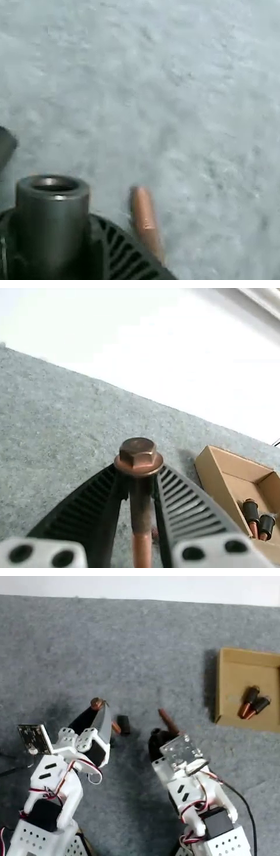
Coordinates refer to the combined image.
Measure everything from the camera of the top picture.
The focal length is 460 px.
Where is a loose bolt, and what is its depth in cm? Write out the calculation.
Pixel: (145, 221)
Edge pixels: (132, 227), (157, 222)
Apparent span = √((157 − 132)² + (227 − 222)²) = 25 px
Real span ≈ 1.2 cm
Distance = focal length × real span / apparent span = 460 × 1.2 / 25 = 22.1 cm
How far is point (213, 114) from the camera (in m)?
0.279
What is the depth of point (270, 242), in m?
0.231
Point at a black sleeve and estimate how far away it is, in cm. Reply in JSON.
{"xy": [51, 243], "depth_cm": 11.3}
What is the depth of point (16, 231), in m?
0.119
